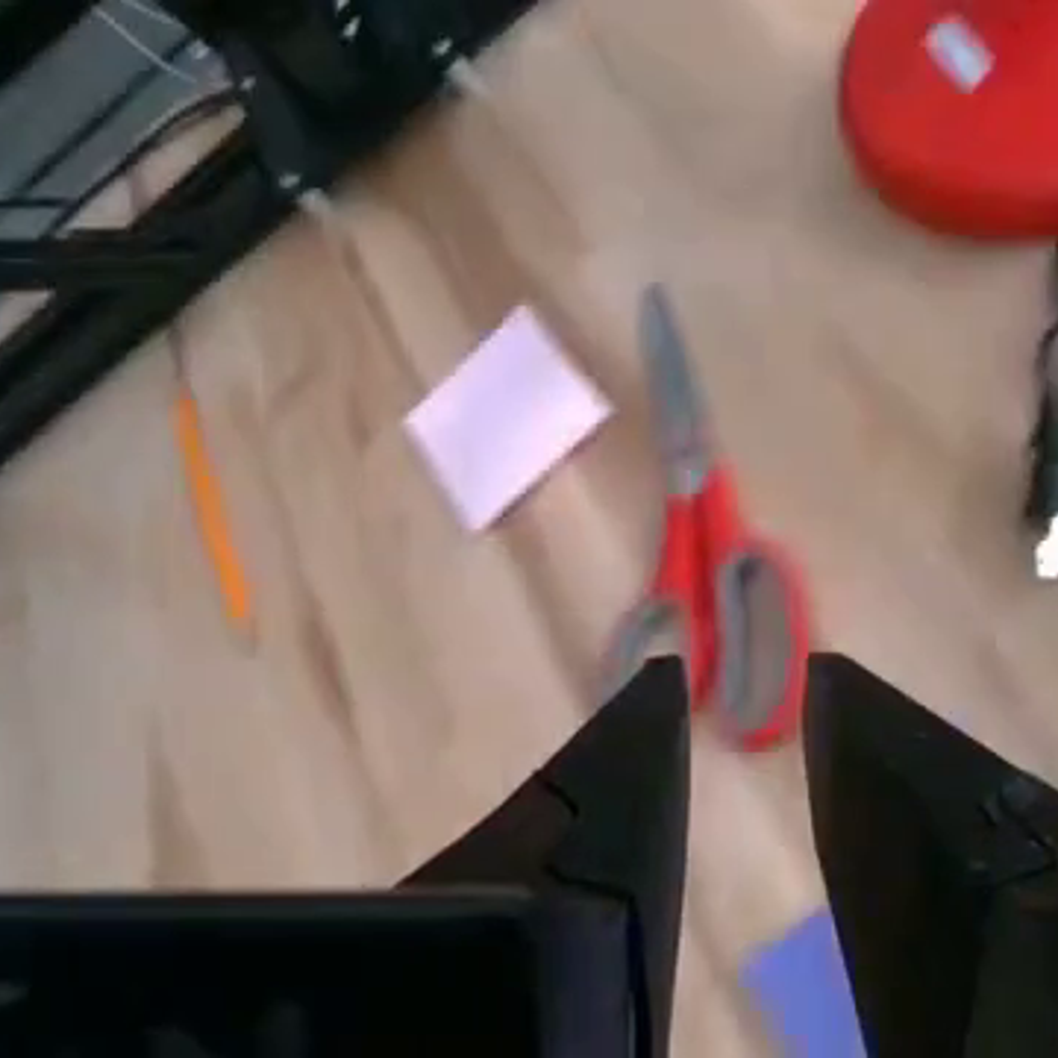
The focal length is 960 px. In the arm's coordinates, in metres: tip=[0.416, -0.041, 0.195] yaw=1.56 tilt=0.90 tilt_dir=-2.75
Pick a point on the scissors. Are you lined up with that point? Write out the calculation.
Scissors: at (703, 574)
Where the gripper would land if lowered straight down: (1013, 863)
Gap right in the picture: about -0.089 m
Gap up in the picture: about 0.101 m
Picture right, in the arm's axes = (cos(yaw), sin(yaw)) = (cos(1.56), sin(1.56)) = (0.011, 1.000)
Picture up, in the arm's axes = (-sin(yaw), cos(yaw)) = (-1.000, 0.011)
Move = gap right * picture right + gap up * picture up = -0.089 * (0.011, 1.000) + 0.101 * (-1.000, 0.011) = (-0.102, -0.088) m
Goal = tip + move = (0.416, -0.041) + (-0.102, -0.088) = (0.314, -0.129) m
Distance to move = sqrt((-0.102)^2 + (-0.088)^2) = 0.135 m
Lined up (within 0.02 m)? 0.135 >= 0.02, so no
